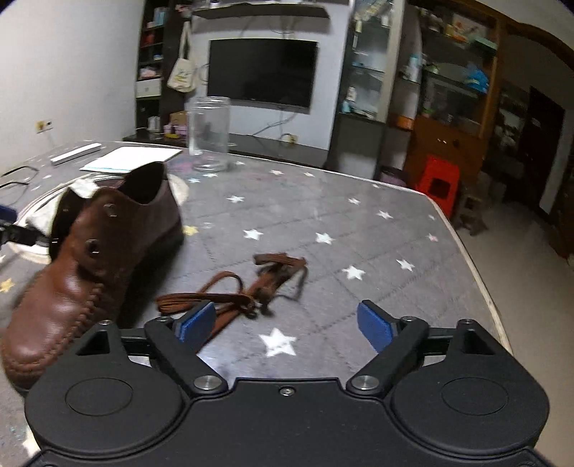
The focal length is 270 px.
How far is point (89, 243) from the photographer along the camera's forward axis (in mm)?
143

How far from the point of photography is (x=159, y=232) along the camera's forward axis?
230 mm

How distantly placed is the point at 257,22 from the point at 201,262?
97.62 inches

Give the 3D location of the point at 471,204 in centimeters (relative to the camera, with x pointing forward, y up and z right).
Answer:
(183.0, 27.7, 152.2)

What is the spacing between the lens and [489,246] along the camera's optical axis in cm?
181.3

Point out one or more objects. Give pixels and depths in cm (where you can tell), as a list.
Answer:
- clear glass jar (210, 133)
- lace (237, 291)
- table (359, 230): 36.2 cm

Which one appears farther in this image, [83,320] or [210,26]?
[210,26]

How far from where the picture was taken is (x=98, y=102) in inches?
65.96

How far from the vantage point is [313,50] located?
181.2cm

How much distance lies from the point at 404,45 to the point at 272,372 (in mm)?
2229

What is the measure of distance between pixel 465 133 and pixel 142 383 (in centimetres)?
251.2

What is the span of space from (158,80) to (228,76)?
0.672 meters

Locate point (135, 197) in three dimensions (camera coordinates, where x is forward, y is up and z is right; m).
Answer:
(0.259, 0.045, -0.168)

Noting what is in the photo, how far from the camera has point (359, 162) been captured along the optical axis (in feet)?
7.170

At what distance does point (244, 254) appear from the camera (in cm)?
28.3

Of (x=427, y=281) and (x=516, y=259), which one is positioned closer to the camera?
(x=427, y=281)

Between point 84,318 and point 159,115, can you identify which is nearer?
point 84,318

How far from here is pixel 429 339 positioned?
7.6cm
